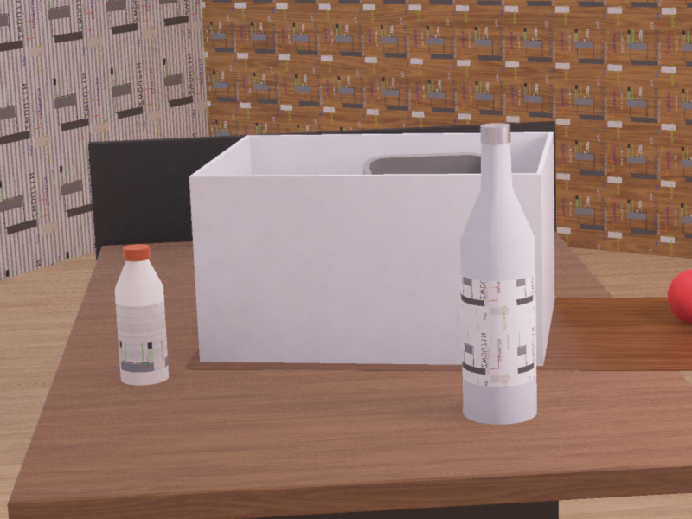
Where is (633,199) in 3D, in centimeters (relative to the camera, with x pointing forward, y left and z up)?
(537.8, -91.3, 19.1)

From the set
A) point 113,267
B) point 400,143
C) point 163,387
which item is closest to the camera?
point 163,387

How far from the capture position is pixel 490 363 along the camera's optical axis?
171.2 centimetres

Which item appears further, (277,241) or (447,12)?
(447,12)

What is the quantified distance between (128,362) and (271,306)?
17.8 centimetres

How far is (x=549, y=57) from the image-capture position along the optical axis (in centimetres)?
543.0

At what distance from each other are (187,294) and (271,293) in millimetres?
378

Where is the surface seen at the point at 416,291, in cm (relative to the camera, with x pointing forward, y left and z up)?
(192.3, -8.0, -3.6)

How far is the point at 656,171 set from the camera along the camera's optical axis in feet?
17.447

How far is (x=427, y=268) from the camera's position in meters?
1.915

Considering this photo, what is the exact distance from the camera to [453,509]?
2766 mm

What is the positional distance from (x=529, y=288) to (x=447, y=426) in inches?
6.45

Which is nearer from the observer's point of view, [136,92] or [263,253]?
[263,253]

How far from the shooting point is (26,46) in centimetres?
536.4

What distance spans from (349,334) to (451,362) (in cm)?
12.1

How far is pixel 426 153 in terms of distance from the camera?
2185 mm

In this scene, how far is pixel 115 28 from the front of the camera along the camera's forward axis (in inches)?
225.34
